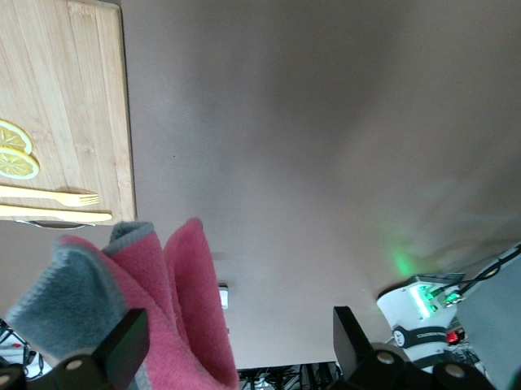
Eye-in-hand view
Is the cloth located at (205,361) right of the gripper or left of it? left
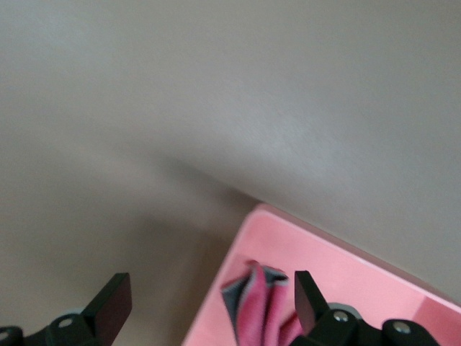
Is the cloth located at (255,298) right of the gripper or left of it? right
